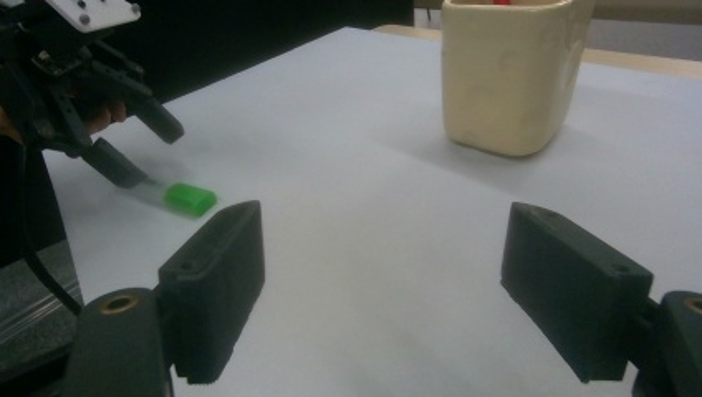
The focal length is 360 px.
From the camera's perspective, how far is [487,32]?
0.234 meters

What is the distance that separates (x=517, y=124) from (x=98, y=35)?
0.306 metres

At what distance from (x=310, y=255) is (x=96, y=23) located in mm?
216

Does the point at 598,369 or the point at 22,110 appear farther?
the point at 22,110

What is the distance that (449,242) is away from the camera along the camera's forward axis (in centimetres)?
23.0

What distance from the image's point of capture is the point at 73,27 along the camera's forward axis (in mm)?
238

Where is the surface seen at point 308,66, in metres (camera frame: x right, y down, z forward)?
(-0.060, -0.189, 0.517)

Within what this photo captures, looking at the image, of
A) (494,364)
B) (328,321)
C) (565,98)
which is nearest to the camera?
(494,364)

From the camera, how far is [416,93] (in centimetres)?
39.9

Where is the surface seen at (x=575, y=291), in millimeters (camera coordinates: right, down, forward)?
(48, 20, 77)

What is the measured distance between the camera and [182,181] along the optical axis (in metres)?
0.336

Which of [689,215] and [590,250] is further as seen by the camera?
[689,215]

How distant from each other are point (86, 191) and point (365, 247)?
0.291m

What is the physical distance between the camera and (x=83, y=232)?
0.299 meters

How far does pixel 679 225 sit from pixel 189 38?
62.0 centimetres

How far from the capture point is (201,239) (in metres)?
0.077

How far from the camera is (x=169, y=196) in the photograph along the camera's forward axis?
30.8 centimetres

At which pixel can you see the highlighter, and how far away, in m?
(189, 199), 0.295 m
